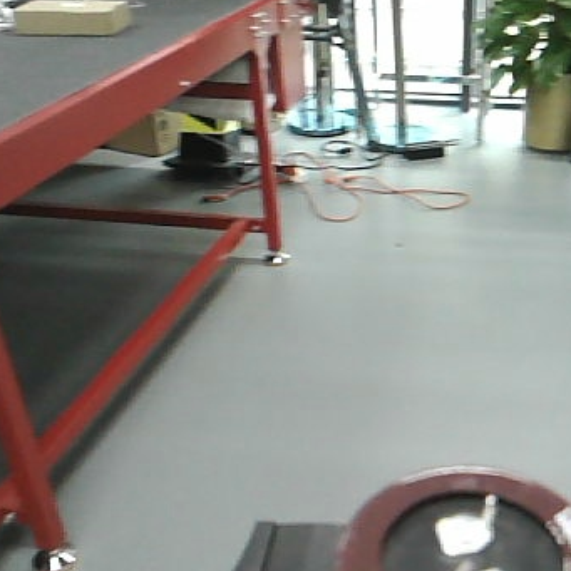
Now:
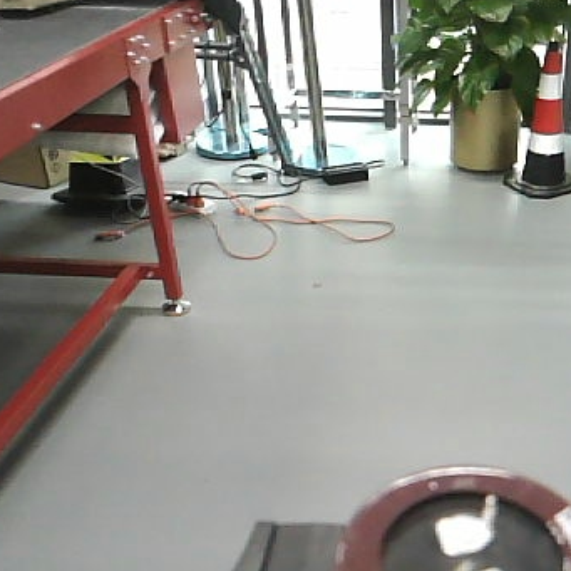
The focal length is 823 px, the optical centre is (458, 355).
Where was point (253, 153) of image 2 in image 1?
[341, 130]
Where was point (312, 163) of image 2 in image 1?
[394, 140]
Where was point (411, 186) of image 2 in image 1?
[483, 163]
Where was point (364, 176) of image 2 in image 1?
[440, 153]
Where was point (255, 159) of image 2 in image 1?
[342, 136]
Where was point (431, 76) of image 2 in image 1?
[508, 61]
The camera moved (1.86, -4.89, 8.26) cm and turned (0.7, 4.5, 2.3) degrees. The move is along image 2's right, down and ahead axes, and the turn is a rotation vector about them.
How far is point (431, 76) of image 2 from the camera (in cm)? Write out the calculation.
Match in image 1: (508, 61)
Lens distortion: small
Without the rotation = (508, 61) rotated by (-0.7, -4.5, -2.3) degrees = (432, 72)
Parallax in y = 72 − 76 = -4 px, too small to triangulate
Estimated depth ≈ 336.6 cm
